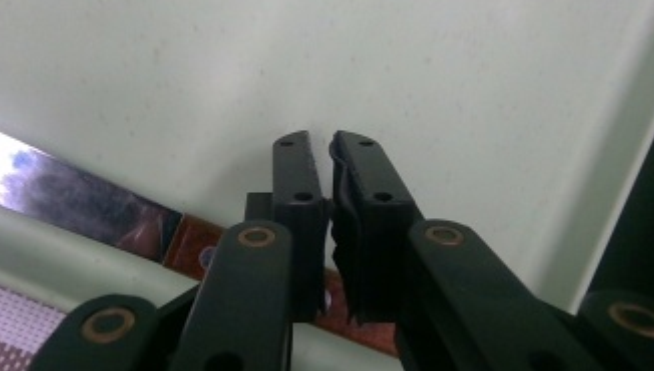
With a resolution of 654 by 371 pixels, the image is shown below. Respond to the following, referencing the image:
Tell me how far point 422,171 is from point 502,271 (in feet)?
0.191

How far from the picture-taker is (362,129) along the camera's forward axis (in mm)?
117

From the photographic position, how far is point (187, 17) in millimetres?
103

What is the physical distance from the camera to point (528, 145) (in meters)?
0.134

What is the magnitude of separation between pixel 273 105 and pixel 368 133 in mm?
26

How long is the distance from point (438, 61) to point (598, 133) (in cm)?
5.8

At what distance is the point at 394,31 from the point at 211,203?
0.220 feet

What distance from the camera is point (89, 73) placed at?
0.316ft

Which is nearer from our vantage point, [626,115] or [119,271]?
[119,271]

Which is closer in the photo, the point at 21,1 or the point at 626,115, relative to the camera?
the point at 21,1

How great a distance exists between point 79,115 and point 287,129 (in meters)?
0.049

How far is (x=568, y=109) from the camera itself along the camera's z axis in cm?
13.8

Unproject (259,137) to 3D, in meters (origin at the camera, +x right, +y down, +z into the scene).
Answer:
(-0.017, -0.012, 0.109)

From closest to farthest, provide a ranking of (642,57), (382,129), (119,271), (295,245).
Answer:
(295,245)
(119,271)
(382,129)
(642,57)

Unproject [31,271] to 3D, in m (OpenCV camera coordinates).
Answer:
(-0.064, 0.019, 0.088)

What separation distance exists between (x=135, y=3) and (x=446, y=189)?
94 millimetres

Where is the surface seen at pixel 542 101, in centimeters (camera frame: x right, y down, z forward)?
(6.4, -2.5, 13.5)

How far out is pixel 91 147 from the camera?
0.318ft

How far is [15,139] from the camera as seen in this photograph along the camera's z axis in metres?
0.092

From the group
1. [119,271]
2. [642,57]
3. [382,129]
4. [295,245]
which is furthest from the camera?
[642,57]

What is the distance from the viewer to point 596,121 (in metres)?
0.140

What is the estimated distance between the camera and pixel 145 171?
3.96 inches

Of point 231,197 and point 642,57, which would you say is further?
point 642,57
